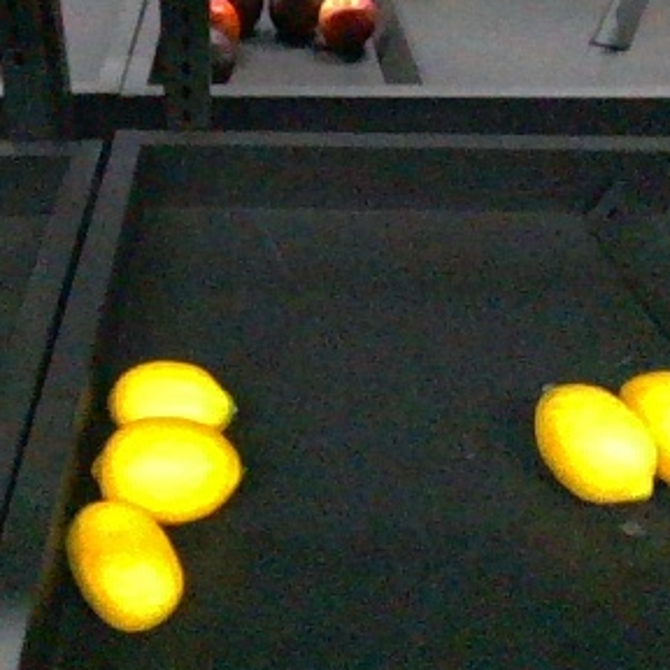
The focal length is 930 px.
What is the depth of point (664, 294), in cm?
77.1
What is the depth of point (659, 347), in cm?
73.9
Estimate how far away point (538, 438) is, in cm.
62.7
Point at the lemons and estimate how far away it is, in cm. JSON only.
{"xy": [164, 473], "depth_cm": 57.1}
